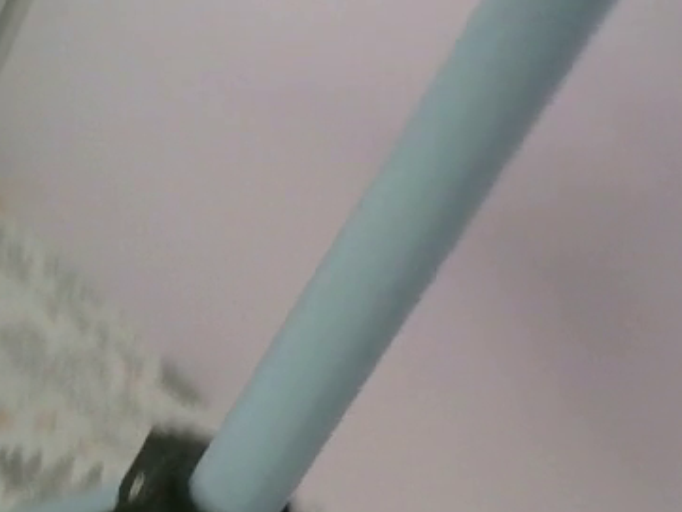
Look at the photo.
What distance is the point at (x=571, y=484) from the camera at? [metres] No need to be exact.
~0.53 metres
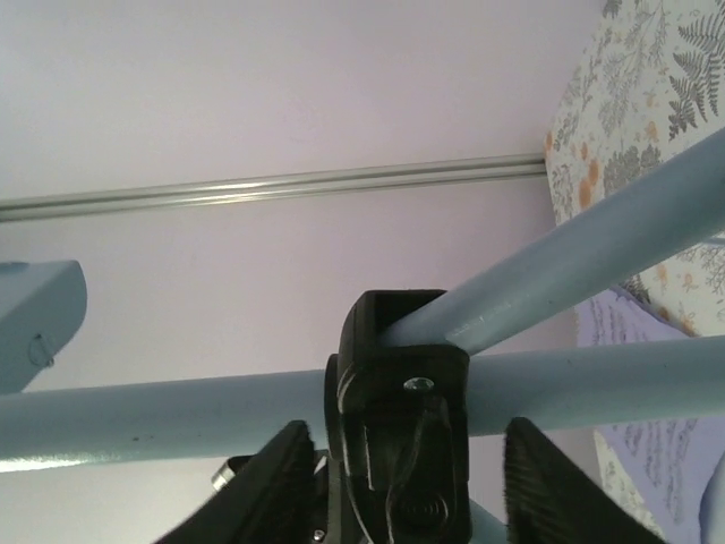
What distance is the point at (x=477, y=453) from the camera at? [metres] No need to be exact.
~0.69 metres
